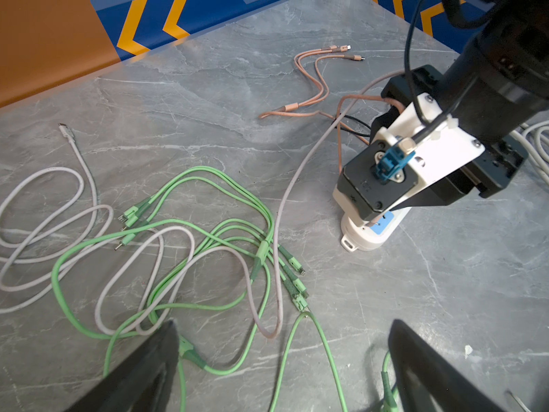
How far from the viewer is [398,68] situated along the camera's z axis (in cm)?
42.2

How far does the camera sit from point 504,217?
297mm

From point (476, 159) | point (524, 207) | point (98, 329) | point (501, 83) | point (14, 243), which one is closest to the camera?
point (501, 83)

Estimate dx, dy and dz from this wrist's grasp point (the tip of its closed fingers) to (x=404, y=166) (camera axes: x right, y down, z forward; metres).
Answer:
(0.079, -0.072, 0.048)

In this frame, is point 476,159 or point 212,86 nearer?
point 476,159

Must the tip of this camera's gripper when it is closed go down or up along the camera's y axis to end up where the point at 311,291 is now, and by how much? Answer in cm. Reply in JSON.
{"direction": "down", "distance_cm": 3.7}

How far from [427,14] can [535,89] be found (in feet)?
1.911

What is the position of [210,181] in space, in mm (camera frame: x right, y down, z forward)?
(-79, -29, 294)

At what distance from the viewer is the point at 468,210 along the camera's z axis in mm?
299

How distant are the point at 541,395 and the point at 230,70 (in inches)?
21.33

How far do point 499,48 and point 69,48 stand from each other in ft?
1.696

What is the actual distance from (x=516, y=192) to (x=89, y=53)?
0.683 metres

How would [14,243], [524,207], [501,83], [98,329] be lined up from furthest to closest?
[524,207] → [14,243] → [98,329] → [501,83]

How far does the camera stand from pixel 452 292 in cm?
25.3

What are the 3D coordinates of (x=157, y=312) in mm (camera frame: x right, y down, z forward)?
(-113, 97, 233)

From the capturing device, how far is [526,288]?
0.847 feet

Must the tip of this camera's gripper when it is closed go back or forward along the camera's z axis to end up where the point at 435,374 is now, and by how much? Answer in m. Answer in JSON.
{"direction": "back", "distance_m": 0.028}

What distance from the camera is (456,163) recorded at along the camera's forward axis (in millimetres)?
149

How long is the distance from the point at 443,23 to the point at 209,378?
76.1 cm

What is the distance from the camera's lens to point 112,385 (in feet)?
0.206

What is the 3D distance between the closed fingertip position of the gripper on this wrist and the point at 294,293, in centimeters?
14.9

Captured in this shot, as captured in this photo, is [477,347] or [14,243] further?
[14,243]

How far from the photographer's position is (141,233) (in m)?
0.267

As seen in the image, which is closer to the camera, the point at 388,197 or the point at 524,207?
the point at 388,197

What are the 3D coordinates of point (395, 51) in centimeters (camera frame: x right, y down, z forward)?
(24.2, -28.9, 44.4)

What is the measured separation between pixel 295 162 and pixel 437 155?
0.616ft

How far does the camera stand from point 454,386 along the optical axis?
0.062 metres
